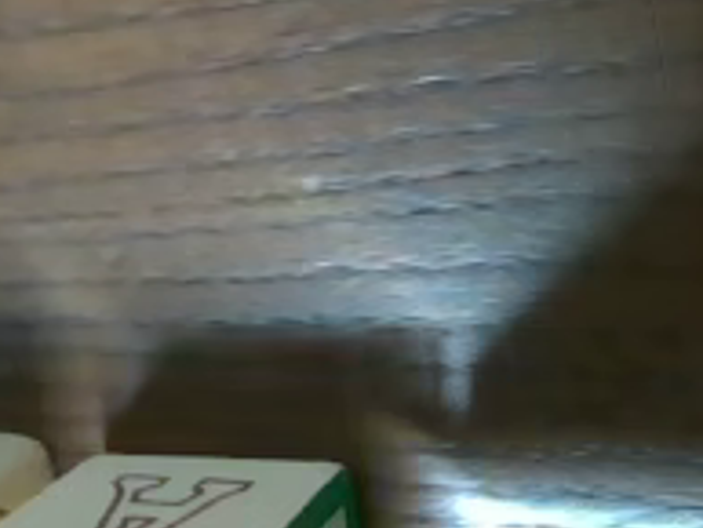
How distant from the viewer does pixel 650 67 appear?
0.319ft

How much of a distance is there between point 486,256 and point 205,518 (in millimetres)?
35

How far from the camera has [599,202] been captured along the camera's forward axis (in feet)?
0.333

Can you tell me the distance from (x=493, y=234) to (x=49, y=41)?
4.9cm

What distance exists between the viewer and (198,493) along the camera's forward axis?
0.113 m

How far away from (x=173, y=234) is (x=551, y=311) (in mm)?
39

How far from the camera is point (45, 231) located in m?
0.125

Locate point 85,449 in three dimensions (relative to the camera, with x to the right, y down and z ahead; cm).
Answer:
(-3.0, 2.1, 13.0)

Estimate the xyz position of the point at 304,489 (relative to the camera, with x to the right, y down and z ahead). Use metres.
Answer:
(-0.005, 0.021, 0.112)

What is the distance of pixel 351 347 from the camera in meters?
0.114

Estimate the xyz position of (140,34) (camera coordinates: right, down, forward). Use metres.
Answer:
(-0.021, -0.022, 0.115)

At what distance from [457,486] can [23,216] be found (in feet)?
0.176

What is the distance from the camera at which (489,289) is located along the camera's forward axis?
107 millimetres

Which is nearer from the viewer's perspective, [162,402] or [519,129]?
[519,129]

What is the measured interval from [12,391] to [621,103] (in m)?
0.074

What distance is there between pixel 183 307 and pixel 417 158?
0.030 m

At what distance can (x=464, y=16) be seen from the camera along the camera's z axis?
0.103 m

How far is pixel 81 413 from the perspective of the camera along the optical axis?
0.129 metres

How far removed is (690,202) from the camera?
99mm
